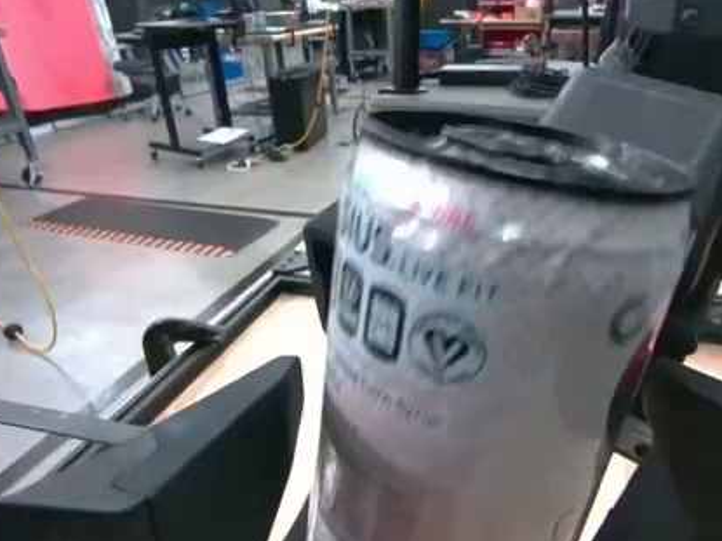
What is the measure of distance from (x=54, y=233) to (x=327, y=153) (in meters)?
1.925

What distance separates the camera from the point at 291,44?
4.542 metres

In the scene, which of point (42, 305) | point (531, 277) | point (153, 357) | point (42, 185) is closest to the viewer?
point (531, 277)

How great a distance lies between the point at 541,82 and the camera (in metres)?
0.950

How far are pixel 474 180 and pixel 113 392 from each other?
209.6 centimetres

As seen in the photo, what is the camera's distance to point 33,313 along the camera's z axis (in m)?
2.456

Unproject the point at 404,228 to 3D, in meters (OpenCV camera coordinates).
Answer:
(0.006, -0.005, 0.073)

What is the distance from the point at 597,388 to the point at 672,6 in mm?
131

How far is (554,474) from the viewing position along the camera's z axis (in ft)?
0.260

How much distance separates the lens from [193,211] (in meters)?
3.387

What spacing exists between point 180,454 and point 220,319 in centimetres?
56.3

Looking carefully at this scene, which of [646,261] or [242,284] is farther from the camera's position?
[242,284]

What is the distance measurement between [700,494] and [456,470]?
0.134ft

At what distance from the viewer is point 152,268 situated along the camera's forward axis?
276.4 centimetres

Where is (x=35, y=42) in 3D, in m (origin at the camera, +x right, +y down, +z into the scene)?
(-2.439, -1.723, 4.573)

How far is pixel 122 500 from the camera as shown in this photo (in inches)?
2.31

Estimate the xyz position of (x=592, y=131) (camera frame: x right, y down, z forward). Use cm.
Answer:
(5.5, -3.3, 12.9)

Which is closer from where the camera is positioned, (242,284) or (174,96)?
(242,284)

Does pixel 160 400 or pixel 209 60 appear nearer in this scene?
pixel 160 400

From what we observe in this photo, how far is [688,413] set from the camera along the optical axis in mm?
85

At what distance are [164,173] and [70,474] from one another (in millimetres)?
4272

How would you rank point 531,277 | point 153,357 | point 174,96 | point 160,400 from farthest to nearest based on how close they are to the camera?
point 174,96 → point 153,357 → point 160,400 → point 531,277

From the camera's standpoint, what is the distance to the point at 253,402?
85 millimetres
